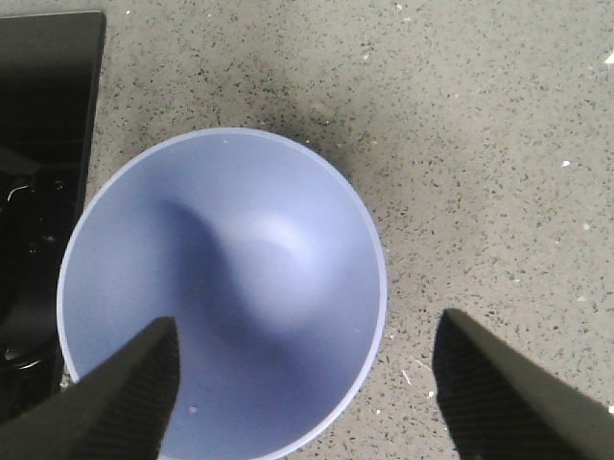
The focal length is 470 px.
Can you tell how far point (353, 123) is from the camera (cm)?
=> Roughly 30 centimetres from the viewpoint.
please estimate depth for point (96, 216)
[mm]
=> Its depth is about 230 millimetres.
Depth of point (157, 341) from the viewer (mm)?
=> 99 millimetres from the camera.
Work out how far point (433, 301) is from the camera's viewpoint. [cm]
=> Estimated at 27 centimetres.
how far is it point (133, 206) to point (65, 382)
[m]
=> I'd say 0.12 metres.
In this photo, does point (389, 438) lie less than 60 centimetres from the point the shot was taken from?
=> yep
